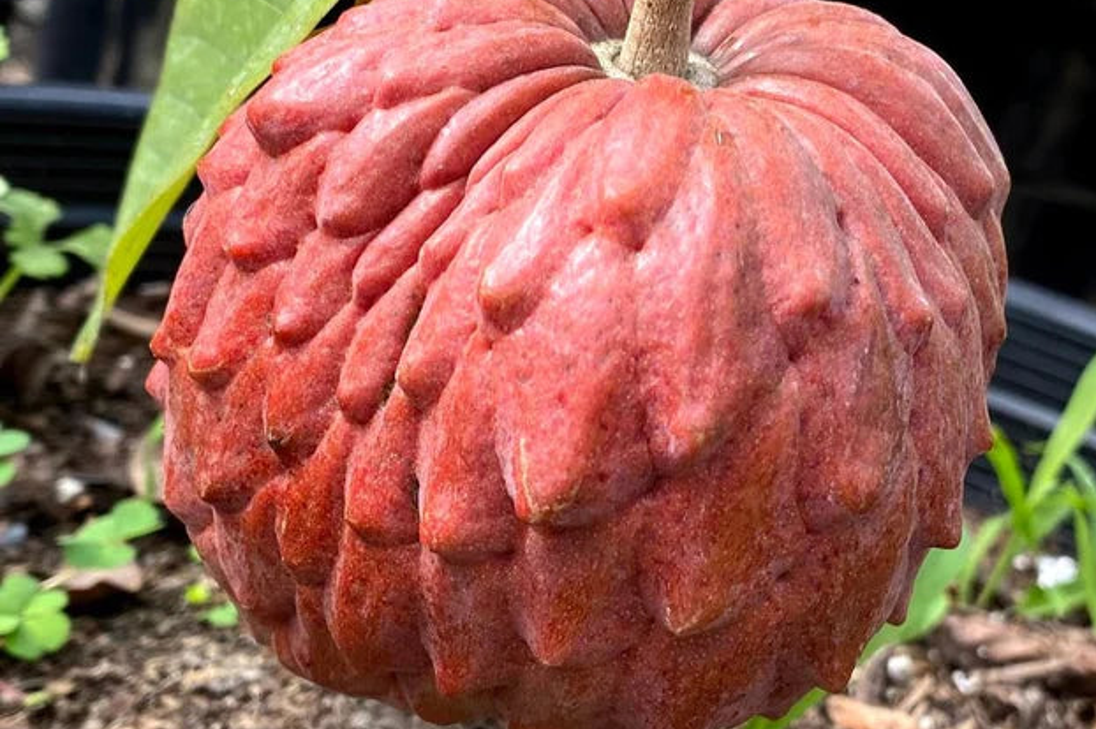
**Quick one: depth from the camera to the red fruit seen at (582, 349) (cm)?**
Roughly 26.4 cm from the viewpoint.

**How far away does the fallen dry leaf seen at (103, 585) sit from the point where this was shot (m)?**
Around 0.389 m.

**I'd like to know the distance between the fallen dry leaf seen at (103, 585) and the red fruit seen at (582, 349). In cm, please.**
Around 16.0 cm.

